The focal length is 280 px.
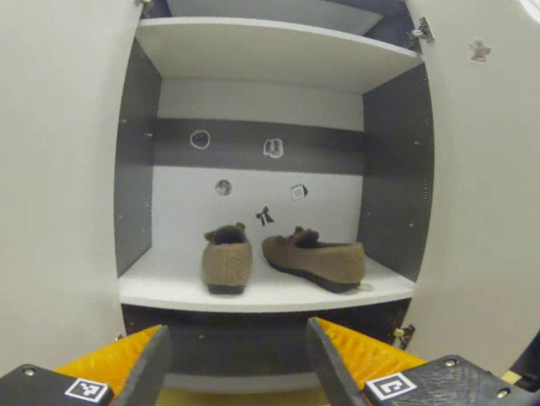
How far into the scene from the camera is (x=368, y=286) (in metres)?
0.430

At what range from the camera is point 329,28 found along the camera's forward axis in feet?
1.768

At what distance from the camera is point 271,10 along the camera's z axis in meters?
0.473

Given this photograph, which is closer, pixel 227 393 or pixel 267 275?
pixel 227 393

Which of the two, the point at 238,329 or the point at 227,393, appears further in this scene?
the point at 238,329

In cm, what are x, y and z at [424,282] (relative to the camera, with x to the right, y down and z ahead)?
(27.9, 16.1, 41.5)

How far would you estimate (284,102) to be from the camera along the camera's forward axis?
575 mm

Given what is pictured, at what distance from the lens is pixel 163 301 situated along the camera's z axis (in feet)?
1.112

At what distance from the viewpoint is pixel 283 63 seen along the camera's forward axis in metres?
0.463

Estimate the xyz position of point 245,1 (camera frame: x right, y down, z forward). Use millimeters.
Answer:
(-33, -486, 435)

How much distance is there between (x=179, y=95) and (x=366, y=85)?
424 millimetres

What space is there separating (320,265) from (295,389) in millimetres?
224

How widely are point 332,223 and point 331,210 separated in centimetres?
3.5

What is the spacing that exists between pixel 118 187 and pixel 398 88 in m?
0.579

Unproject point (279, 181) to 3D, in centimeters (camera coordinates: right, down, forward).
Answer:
(2.1, -5.4, 59.5)

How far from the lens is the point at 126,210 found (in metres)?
0.397

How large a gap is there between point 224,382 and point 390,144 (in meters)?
0.589

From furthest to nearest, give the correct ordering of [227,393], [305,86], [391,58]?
1. [305,86]
2. [391,58]
3. [227,393]

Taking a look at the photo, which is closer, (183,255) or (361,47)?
(361,47)

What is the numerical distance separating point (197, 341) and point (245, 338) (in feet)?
0.293

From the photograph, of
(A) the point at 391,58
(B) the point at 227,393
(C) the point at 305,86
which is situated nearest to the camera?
(B) the point at 227,393

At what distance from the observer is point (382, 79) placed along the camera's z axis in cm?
50.6

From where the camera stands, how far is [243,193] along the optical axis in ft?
1.913
